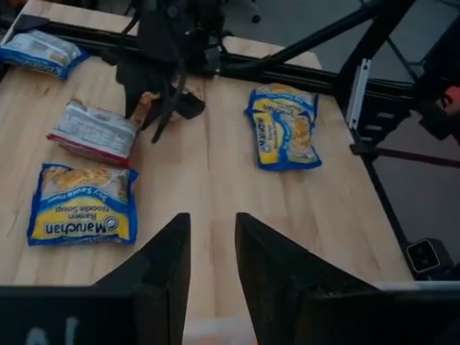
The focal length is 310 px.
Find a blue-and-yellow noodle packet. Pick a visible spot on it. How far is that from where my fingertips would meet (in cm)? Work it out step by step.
Where the fingertips would meet: at (218, 229), depth ≈ 11.0 cm
Blue-and-yellow noodle packet: at (84, 210), depth ≈ 40.9 cm
Forward = object depth - fingertip depth = 40.9 - 11.0 = 29.9 cm
Right of the fingertips ≈ -14.9 cm
Down from the fingertips ≈ 2.7 cm
Total distance = √(forward² + right² + down²) = √(29.9² + (-14.9)² + 2.7²) = 33.5 cm
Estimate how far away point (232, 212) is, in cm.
50.1
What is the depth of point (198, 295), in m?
0.41
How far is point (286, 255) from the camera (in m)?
0.07
